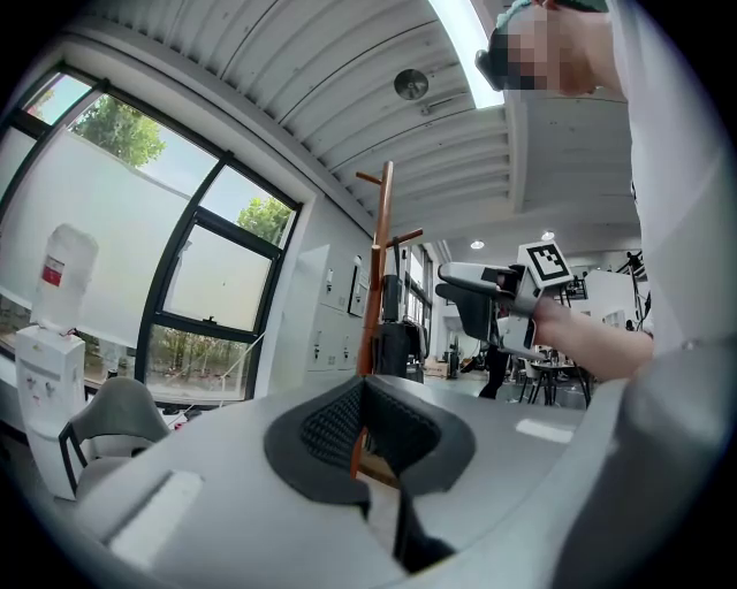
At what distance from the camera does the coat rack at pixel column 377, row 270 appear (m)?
0.32m
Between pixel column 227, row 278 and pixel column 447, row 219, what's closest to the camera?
pixel column 227, row 278
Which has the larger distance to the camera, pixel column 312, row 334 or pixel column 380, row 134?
pixel column 380, row 134
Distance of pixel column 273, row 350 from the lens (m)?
1.30m
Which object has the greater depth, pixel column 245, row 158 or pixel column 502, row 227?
pixel column 502, row 227
